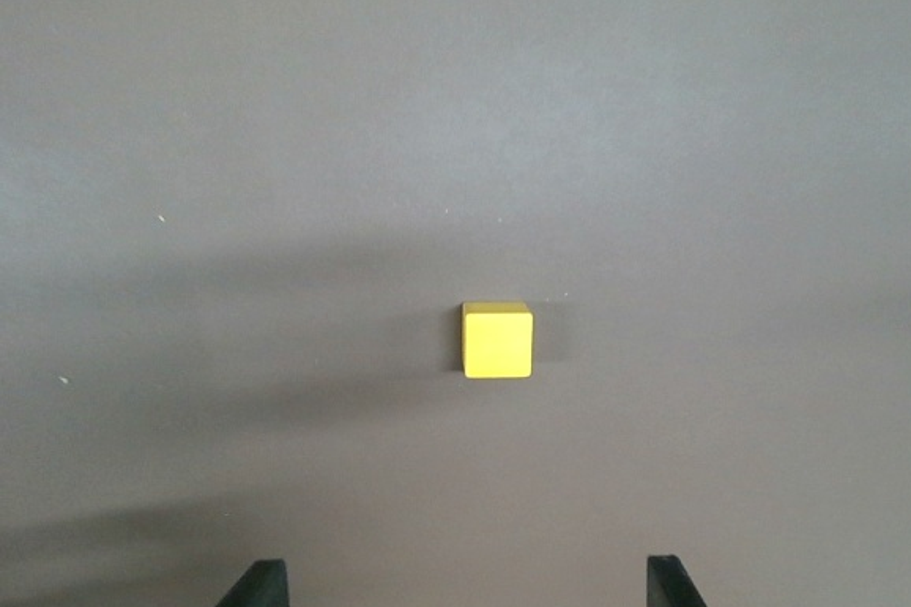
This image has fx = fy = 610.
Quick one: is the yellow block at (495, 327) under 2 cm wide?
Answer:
No
